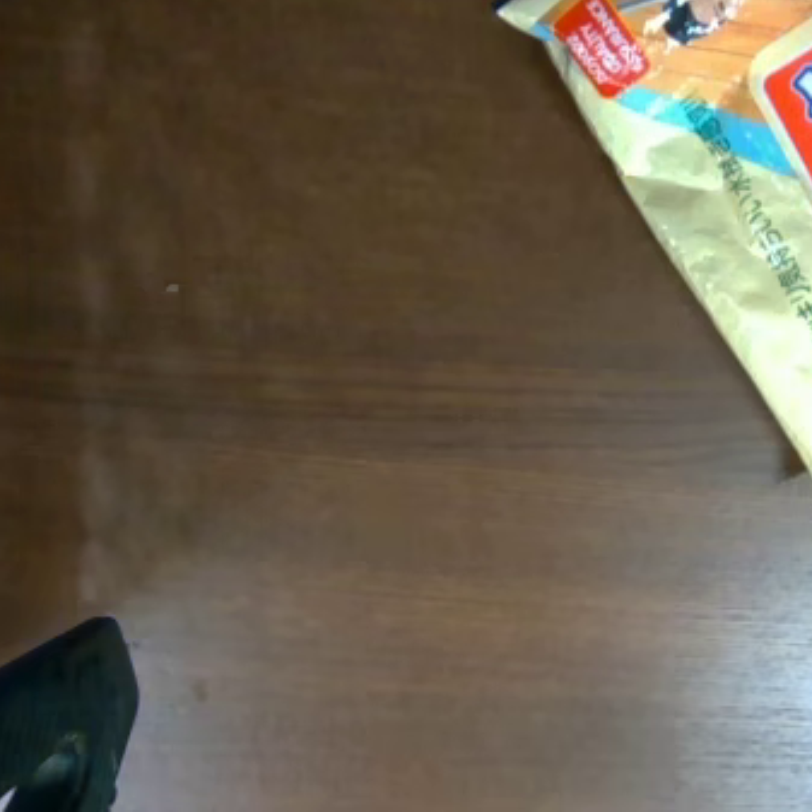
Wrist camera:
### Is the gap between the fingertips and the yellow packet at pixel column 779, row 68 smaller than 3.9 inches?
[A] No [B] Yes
[A]

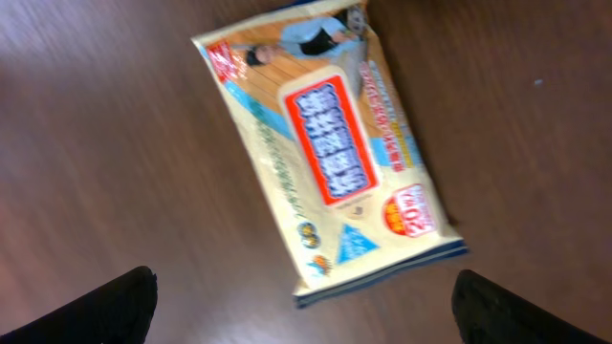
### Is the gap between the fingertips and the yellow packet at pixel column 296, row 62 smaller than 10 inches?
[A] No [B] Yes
[B]

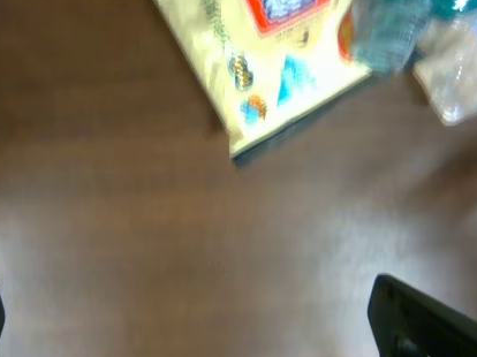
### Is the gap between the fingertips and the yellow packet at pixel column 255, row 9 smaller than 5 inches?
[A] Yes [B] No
[B]

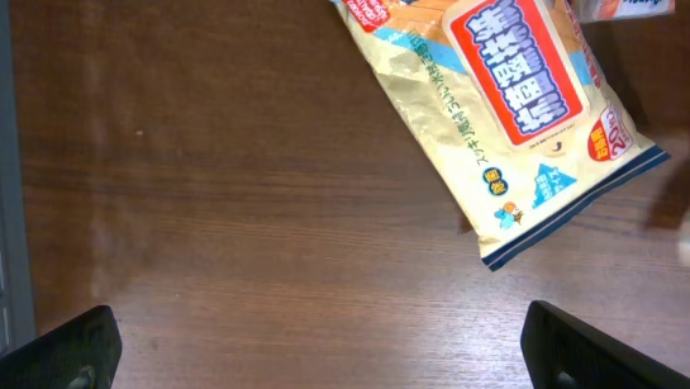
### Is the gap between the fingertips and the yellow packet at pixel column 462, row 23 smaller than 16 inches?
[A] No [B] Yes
[B]

